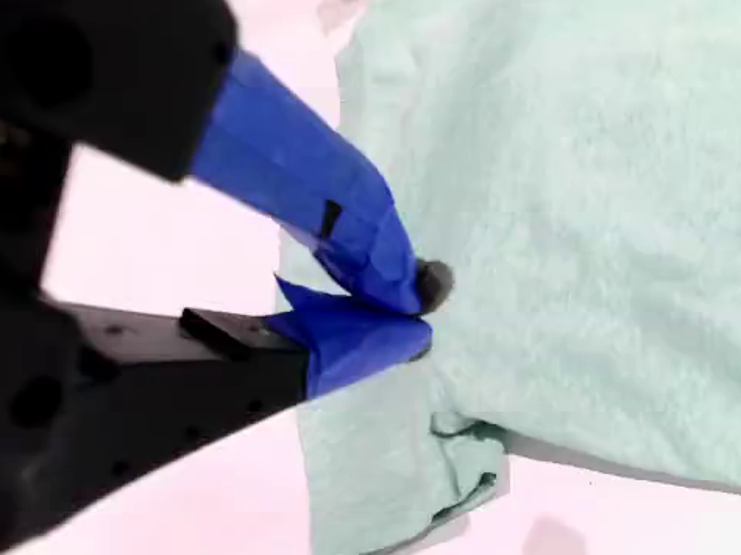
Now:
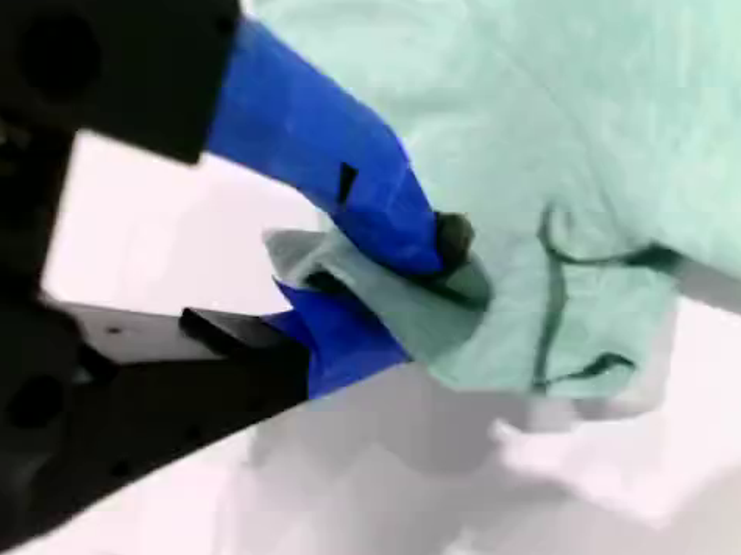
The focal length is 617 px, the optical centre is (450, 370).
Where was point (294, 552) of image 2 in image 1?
out of view
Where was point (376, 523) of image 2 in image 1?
out of view
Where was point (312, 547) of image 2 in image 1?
out of view
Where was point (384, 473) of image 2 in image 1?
out of view
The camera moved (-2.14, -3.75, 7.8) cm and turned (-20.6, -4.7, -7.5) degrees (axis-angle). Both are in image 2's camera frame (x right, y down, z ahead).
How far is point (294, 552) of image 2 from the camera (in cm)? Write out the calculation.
Same point in image 1: out of view, so can't triangulate
Estimated depth ≈ 13.3 cm
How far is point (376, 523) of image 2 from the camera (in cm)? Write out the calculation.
Same point in image 1: out of view, so can't triangulate
Estimated depth ≈ 11.9 cm
